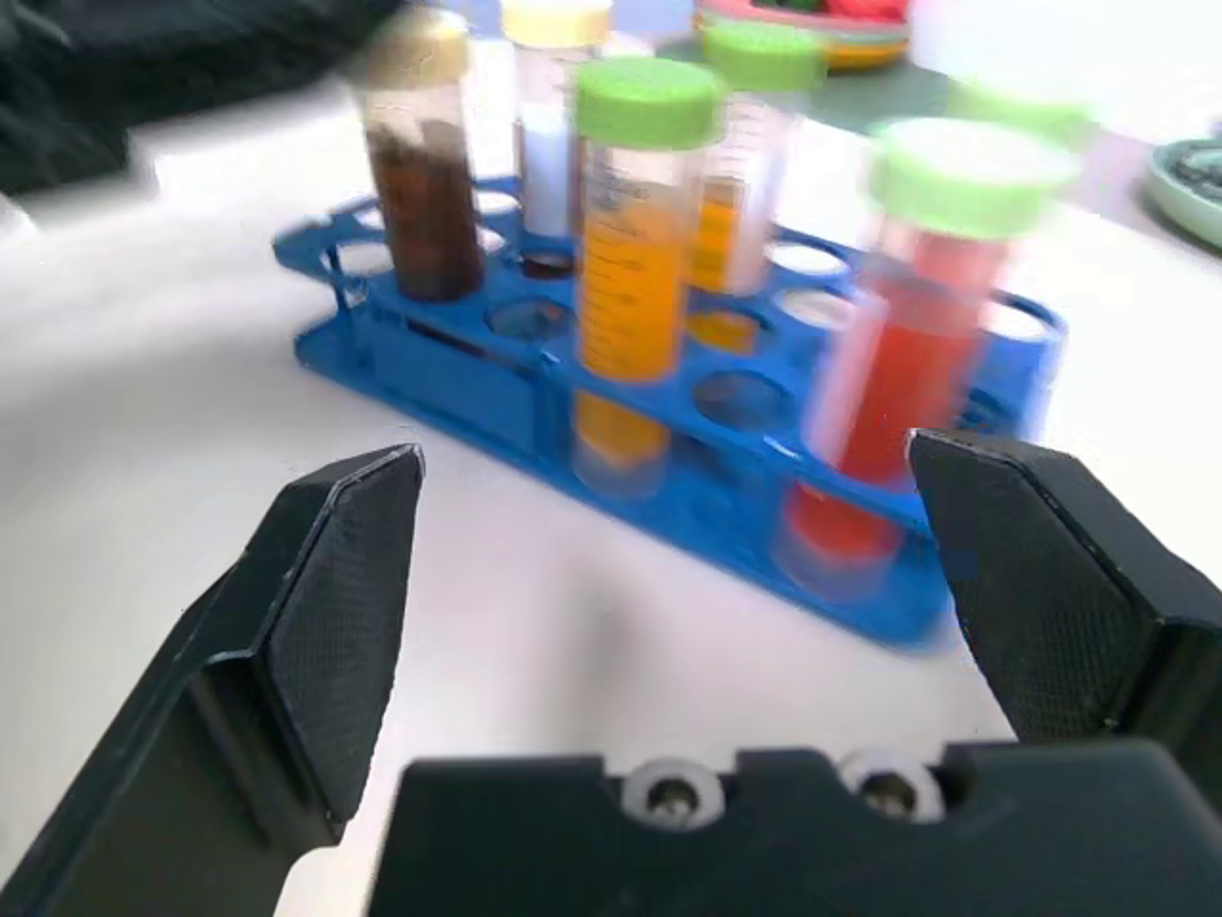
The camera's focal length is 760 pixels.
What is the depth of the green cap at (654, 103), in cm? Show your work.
Actual size ≈ 3.3 cm
Opposite edges: (575, 103), (720, 103)
Apparent size = 720 − 575 = 145 px
Distance from the camera = focal length × actual size / apparent size = 760 × 3.3 / 145 = 17.3 cm
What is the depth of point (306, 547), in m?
0.070
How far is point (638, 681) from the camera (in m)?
0.181
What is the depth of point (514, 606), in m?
0.197
